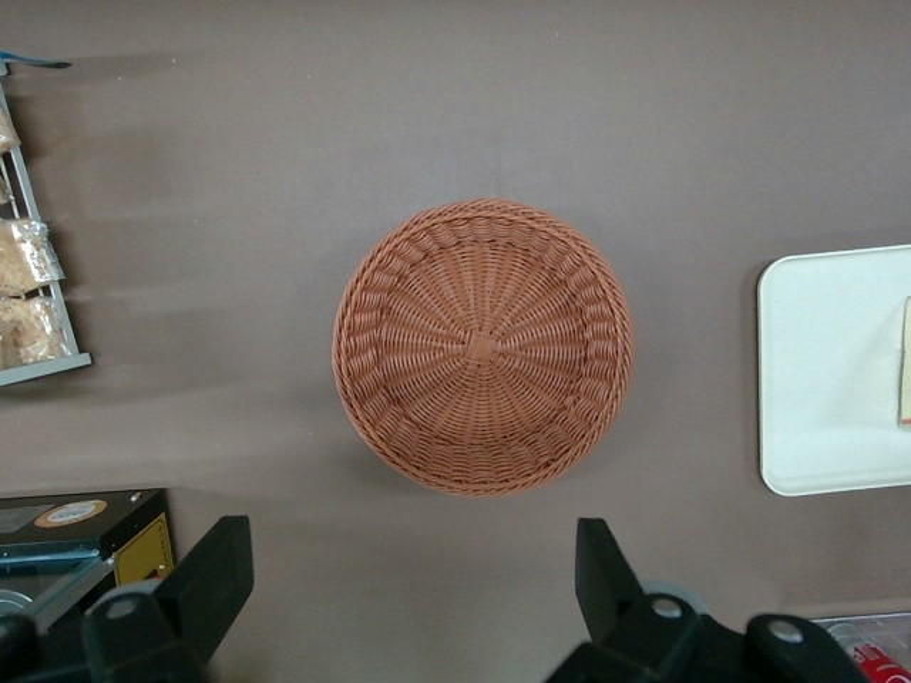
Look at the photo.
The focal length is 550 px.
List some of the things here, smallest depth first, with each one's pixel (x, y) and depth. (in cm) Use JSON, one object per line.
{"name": "black box", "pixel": [59, 554], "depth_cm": 50.0}
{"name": "clear plastic food package", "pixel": [29, 261], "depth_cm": 53.8}
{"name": "clear plastic food package", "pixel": [30, 329], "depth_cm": 54.8}
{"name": "brown wicker basket", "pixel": [481, 346], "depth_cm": 57.7}
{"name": "white plastic tray", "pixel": [831, 325], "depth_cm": 58.9}

